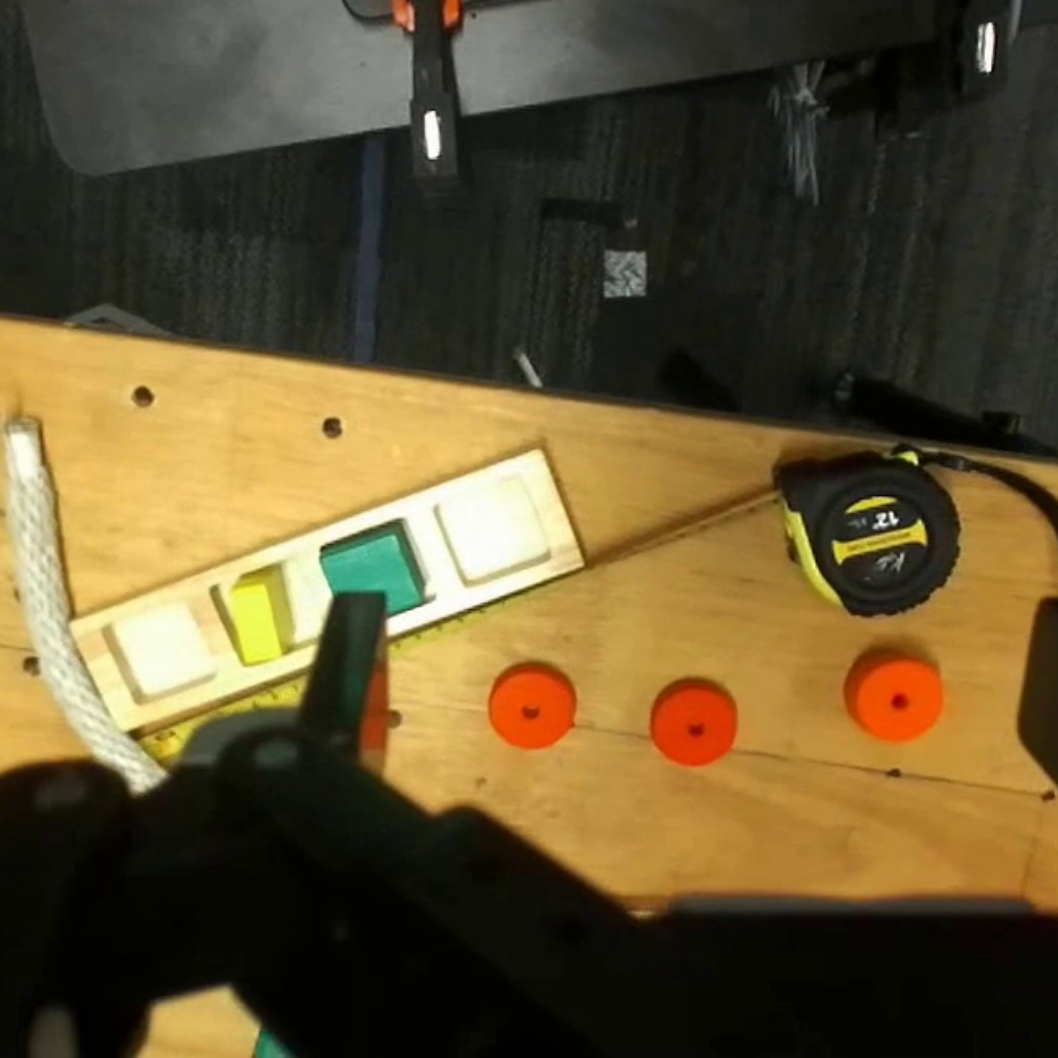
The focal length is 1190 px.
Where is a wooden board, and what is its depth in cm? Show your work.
Location: (126, 637)
Endpoints: (94, 679), (561, 506)
Apparent span = √((561 − 94)² + (679 − 506)²) = 498 px
Actual span ≈ 21.1 cm
Distance = focal length × actual span ÷ apparent span = 1190 × 21.1 ÷ 498 = 50.4 cm
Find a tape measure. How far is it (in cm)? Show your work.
Location: (870, 515)
Endpoints: (789, 545), (960, 522)
Apparent span = √((960 − 789)² + (545 − 522)²) = 173 px
Actual span ≈ 6.5 cm
Distance = focal length × actual span ÷ apparent span = 1190 × 6.5 ÷ 173 = 44.7 cm
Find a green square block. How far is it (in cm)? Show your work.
Location: (371, 563)
Endpoints: (333, 590), (415, 560)
Apparent span = √((415 − 333)² + (590 − 560)²) = 87 px
Actual span ≈ 3.6 cm
Distance = focal length × actual span ÷ apparent span = 1190 × 3.6 ÷ 87 = 49.2 cm
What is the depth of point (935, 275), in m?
1.340
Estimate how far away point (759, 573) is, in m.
0.503
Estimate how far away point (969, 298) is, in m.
1.344
